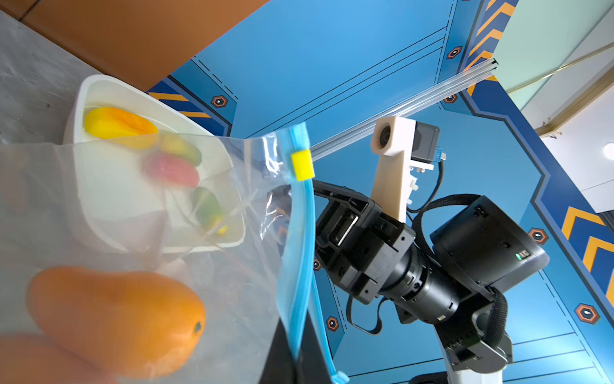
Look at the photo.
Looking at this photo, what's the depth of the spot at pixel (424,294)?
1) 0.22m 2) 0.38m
1)
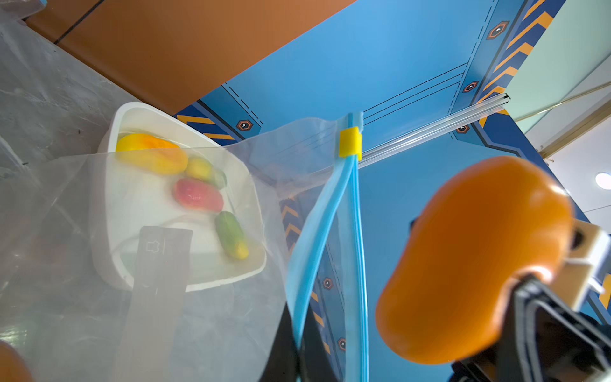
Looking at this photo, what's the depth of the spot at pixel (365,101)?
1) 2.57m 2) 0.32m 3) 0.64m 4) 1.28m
3)
